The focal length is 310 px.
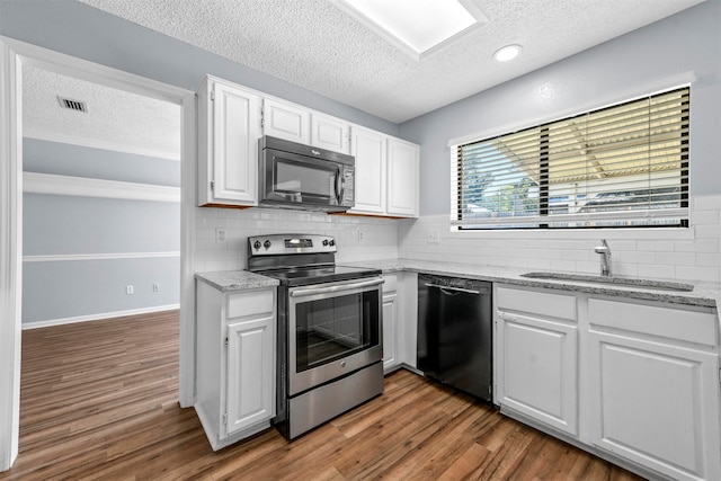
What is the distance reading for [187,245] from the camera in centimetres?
218

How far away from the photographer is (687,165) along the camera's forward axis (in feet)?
6.17

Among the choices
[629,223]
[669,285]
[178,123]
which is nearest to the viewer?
[669,285]

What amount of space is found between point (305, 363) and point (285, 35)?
2148 mm

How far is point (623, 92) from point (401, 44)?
152cm

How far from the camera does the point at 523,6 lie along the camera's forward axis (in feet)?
5.97

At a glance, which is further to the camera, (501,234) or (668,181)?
(501,234)

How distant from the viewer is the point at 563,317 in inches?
70.5

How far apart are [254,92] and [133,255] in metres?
4.00

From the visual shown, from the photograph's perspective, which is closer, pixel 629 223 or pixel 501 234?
pixel 629 223

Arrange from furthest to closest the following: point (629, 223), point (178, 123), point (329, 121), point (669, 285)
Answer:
1. point (178, 123)
2. point (329, 121)
3. point (629, 223)
4. point (669, 285)

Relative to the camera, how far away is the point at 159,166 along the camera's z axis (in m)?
5.09

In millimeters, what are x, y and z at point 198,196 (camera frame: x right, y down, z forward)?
(-1135, -309, 2193)

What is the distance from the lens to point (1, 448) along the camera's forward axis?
1621mm

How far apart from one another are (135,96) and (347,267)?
9.40 feet

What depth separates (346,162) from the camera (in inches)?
100

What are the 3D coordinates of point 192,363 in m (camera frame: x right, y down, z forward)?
(-1.21, 0.88, 2.24)

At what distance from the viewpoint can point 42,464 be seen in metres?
1.66

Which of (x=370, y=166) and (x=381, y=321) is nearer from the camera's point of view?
(x=381, y=321)

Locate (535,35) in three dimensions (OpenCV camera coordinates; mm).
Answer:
(1161, -1359, 2070)

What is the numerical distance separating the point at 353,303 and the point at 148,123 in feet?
12.1

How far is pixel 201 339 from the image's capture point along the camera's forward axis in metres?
2.15

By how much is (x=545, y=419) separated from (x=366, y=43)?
2.68 m
